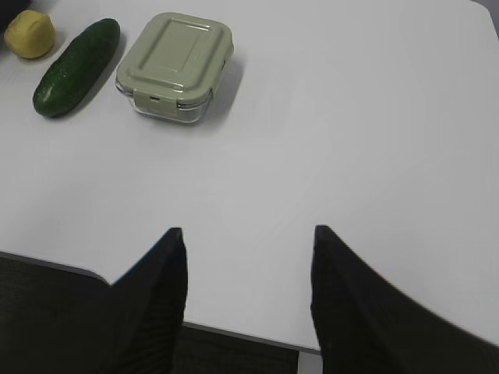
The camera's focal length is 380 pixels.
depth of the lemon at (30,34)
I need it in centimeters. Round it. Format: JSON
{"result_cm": 45}
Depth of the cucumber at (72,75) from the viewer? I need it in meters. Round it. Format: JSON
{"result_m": 0.42}
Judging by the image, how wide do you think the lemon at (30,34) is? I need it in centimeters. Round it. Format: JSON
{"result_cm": 6}
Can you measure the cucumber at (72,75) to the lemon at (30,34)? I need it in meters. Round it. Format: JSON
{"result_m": 0.09}
